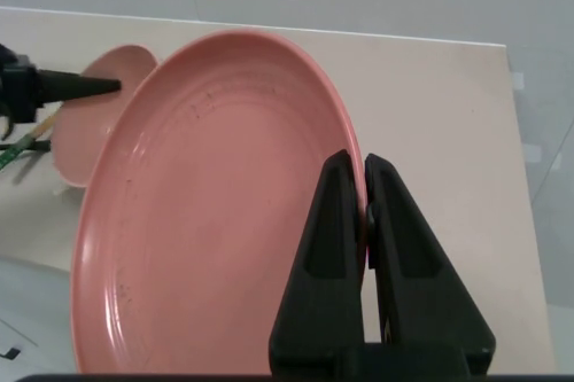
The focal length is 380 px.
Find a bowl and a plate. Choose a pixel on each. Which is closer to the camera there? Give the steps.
Bowl: at (94, 118), depth ≈ 36.6 cm
Plate: at (210, 223), depth ≈ 16.6 cm
Depths: 16.6 < 36.6
Answer: plate
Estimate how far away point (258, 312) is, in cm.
14.3
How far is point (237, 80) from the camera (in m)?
0.167
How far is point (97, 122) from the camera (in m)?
0.367
